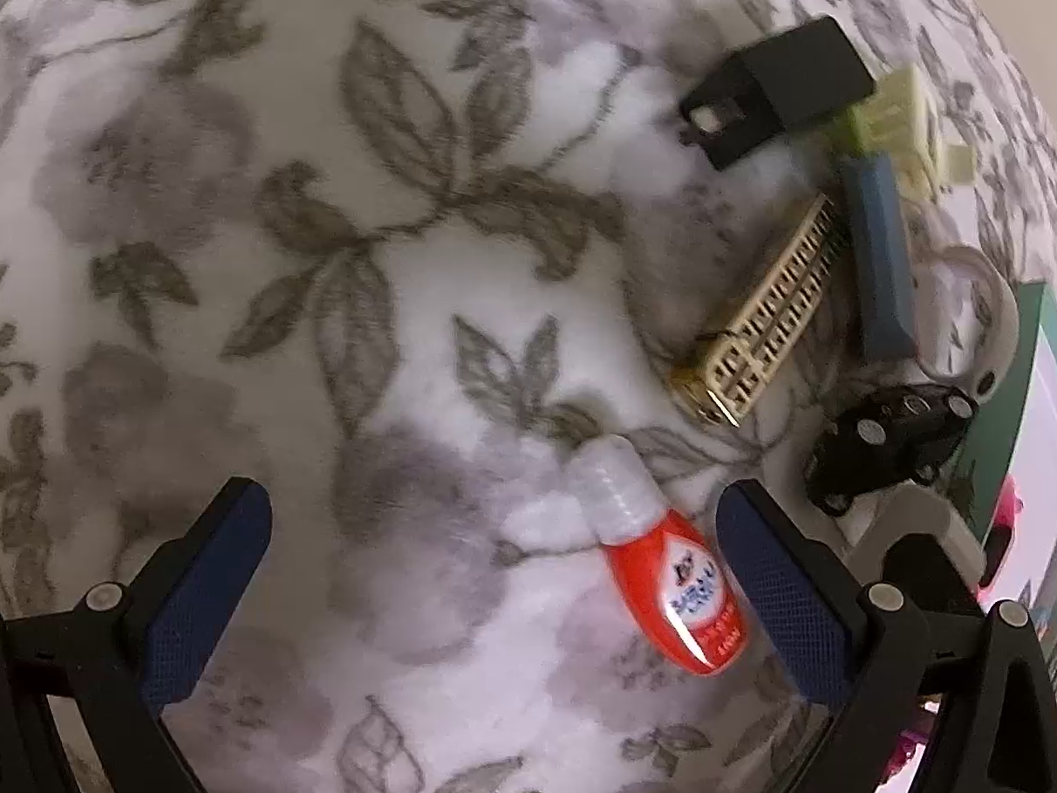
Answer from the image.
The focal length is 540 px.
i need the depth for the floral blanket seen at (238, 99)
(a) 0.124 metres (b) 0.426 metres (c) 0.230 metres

a

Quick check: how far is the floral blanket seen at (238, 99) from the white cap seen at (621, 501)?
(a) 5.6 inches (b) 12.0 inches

a

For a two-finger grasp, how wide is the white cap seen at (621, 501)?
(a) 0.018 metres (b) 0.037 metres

a

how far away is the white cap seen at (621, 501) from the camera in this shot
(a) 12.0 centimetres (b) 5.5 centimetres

a

